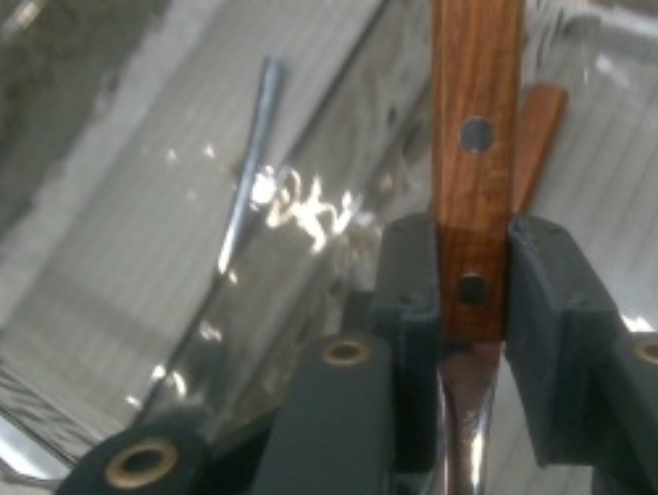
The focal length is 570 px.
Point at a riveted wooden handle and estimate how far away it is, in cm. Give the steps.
Pixel: (475, 90)
Edges: (435, 123), (514, 123)
Size in pixels = 514 - 435 = 79 px
Real size ≈ 1.1 cm
Depth = focal length × real size / size in pixels = 570 × 1.1 / 79 = 7.9 cm
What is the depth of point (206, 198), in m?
0.27
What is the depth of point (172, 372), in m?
0.15
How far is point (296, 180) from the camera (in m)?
0.17
